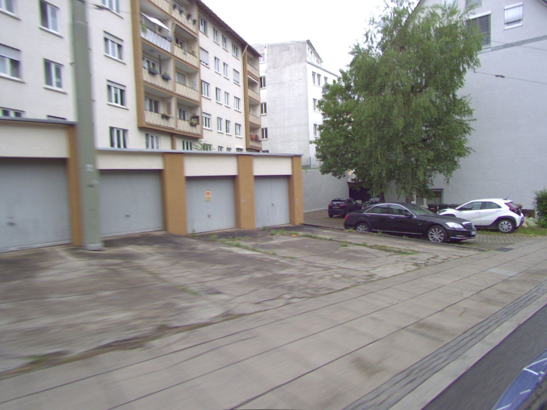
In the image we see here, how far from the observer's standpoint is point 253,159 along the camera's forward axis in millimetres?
14439

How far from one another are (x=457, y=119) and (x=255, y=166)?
12884 millimetres

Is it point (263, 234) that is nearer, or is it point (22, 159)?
point (22, 159)

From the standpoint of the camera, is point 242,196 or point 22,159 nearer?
point 22,159

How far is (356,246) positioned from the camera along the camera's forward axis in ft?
31.7

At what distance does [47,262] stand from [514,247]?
12519 mm

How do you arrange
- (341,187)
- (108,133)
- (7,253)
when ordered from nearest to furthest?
(7,253)
(108,133)
(341,187)

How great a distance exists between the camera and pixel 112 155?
34.9 ft

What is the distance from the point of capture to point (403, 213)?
42.7ft

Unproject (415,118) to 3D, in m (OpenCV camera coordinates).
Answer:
(8.18, -4.83, 19.81)

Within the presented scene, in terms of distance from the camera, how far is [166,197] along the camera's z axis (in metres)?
11.8

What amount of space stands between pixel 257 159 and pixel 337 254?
711 cm

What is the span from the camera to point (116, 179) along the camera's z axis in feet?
36.1

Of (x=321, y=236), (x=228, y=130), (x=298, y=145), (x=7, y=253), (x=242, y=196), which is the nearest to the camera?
(x=7, y=253)

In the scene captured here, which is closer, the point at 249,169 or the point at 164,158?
the point at 164,158

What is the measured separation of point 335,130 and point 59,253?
742 inches

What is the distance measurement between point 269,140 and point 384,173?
99.7 feet

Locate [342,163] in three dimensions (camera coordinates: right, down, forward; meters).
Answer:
(4.53, -2.63, 22.62)

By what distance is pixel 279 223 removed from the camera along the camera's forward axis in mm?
15898

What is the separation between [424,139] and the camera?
20733 mm

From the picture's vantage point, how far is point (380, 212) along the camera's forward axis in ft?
45.4

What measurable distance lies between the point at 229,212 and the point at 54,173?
686 cm

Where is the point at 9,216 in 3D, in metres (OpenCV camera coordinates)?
(-6.15, 0.25, 7.70)
